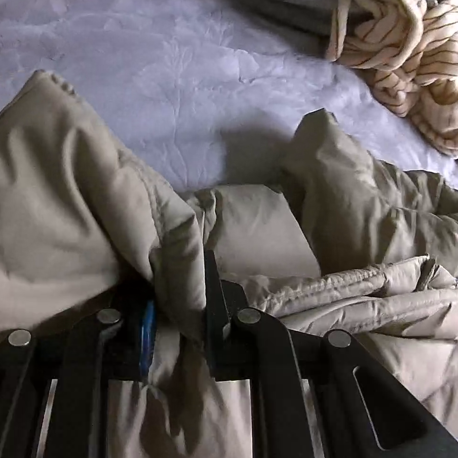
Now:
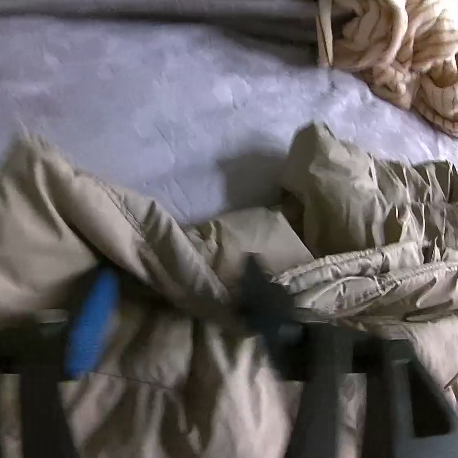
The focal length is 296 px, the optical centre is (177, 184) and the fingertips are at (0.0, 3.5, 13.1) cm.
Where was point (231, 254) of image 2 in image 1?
[231, 229]
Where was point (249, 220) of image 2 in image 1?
[252, 197]
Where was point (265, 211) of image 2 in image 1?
[267, 190]
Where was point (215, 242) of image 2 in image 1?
[215, 213]
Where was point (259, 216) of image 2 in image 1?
[261, 194]
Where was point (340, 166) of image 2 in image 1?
[346, 157]
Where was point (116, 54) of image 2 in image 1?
[127, 10]
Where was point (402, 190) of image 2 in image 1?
[395, 193]
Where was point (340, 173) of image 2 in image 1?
[345, 164]
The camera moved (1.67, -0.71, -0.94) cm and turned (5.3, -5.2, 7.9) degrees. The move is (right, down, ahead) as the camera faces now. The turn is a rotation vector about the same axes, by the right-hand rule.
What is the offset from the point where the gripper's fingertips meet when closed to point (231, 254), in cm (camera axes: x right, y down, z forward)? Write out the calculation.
In image 1: (231, 229)
Lens distortion: small
With the camera's turn undone = (231, 229) rotated by (-5.3, 5.2, -7.9) degrees = (268, 249)
Parallax in x = 268 - 231 = 37 px
Pixels from centre = 268 - 177 = 91 px
Depth = (focal length * move right - pixels from centre * move ahead) / parallax = (296 * 1.67 - 91 * (-0.94)) / 37 = (494.32 - (-85.54)) / 37 = 579.86 / 37 = 15.7 cm
Right of the camera = (x - centre x) * depth / focal length = (231 - 177) * 15.7 / 296 = 2.9 cm
Down from the camera = (y - centre y) * depth / focal length = (254 - 184) * 15.7 / 296 = 3.7 cm
Offset = (right, down, depth) - fingertips = (2.9, 3.7, 15.7) - (0.0, 3.5, 13.1) = (2.9, 0.2, 2.6) cm
If I closed now, would that point be between the fingertips? no
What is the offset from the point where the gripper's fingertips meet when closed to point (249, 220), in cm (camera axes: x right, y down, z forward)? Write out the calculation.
In image 1: (252, 197)
Lens distortion: small
With the camera's turn undone = (252, 197) rotated by (-5.3, 5.2, -7.9) degrees = (285, 213)
Parallax in x = 285 - 249 = 36 px
Pixels from centre = 285 - 177 = 108 px
Depth = (focal length * move right - pixels from centre * move ahead) / parallax = (296 * 1.67 - 108 * (-0.94)) / 36 = (494.32 - (-101.52)) / 36 = 595.84 / 36 = 16.6 cm
Right of the camera = (x - centre x) * depth / focal length = (249 - 177) * 16.6 / 296 = 4.0 cm
Down from the camera = (y - centre y) * depth / focal length = (220 - 184) * 16.6 / 296 = 2.0 cm
Offset = (right, down, depth) - fingertips = (4.0, 2.0, 16.6) - (0.0, 3.5, 13.1) = (4.0, -1.5, 3.5) cm
If I closed now, would that point be between the fingertips? no
